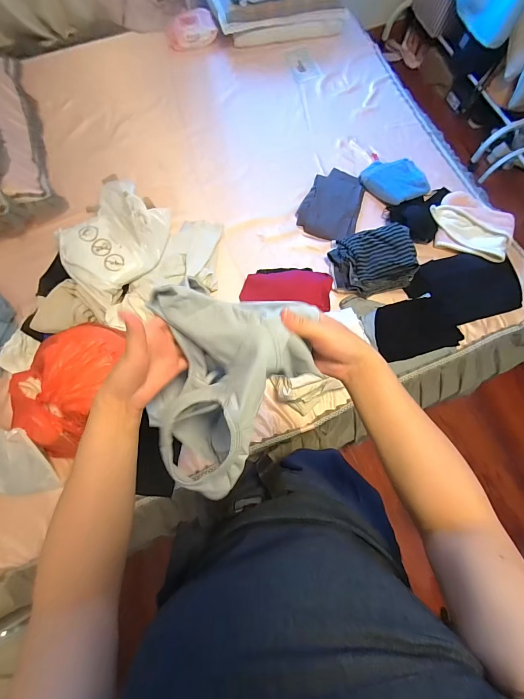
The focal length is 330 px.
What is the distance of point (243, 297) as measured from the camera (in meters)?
1.044

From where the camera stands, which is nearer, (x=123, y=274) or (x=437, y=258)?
(x=123, y=274)

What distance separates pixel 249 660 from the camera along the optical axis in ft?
0.682

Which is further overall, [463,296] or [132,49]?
[132,49]

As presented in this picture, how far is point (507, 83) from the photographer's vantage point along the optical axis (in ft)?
5.070

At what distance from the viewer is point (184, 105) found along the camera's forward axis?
1.296 meters

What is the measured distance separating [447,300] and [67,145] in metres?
1.446

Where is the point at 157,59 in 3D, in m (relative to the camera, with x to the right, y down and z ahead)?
(-0.438, -1.219, 1.379)

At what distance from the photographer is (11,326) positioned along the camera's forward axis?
1.020m

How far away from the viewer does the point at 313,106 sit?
1275 mm

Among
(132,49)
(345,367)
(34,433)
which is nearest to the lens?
(345,367)

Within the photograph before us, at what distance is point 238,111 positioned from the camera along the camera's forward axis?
1.285 metres

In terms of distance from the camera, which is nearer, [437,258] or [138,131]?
[437,258]

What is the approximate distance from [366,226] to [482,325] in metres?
0.510

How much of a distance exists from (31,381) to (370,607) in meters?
0.891

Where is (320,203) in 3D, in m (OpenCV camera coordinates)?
(0.204, -0.505, 1.137)

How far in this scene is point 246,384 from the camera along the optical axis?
0.355 m

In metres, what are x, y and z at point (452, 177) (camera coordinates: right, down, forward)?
(0.704, -0.635, 1.214)

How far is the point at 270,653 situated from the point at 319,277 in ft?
3.001

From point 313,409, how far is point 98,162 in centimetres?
117.1

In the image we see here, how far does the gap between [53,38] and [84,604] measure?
1.955m

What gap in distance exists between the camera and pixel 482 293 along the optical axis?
3.490 feet

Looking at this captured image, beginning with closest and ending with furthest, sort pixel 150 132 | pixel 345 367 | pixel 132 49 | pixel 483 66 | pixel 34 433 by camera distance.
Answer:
pixel 345 367 → pixel 34 433 → pixel 150 132 → pixel 132 49 → pixel 483 66
